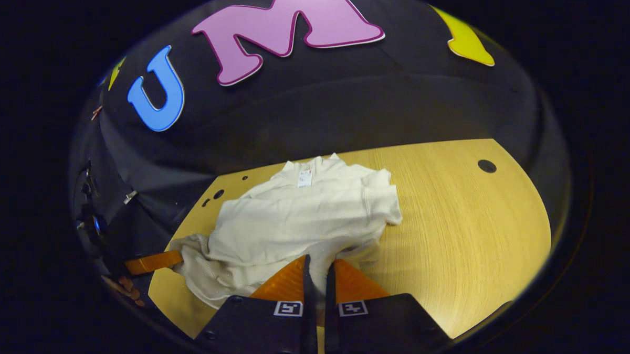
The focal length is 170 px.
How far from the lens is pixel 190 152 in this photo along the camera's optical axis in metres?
0.50

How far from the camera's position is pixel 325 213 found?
31.3 centimetres

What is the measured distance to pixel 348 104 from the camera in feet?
1.13

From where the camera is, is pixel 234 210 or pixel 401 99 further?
pixel 234 210

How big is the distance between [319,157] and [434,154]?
1.066 feet

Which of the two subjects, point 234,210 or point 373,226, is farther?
point 234,210

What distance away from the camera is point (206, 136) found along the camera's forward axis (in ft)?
1.43

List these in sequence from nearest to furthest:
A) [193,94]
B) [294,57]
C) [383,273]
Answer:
1. [383,273]
2. [294,57]
3. [193,94]

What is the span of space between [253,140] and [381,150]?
373mm

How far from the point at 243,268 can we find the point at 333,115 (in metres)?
0.42

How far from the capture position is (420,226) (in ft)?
0.77

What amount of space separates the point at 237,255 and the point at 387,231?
29.0 cm

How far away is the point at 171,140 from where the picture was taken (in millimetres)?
431

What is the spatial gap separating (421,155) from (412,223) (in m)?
0.23

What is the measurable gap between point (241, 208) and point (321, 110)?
326mm

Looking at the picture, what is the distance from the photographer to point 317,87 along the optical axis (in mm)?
310

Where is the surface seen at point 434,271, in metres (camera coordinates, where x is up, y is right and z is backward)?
(-0.154, 0.176, -0.161)

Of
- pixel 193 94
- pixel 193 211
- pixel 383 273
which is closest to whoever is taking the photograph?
pixel 383 273

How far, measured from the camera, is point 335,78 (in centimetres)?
28.9

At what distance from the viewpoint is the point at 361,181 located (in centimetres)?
35.3

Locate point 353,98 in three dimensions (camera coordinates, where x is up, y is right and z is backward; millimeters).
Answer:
(197, 85, -328)

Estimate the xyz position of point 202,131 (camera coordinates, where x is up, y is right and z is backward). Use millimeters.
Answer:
(164, -342, -417)
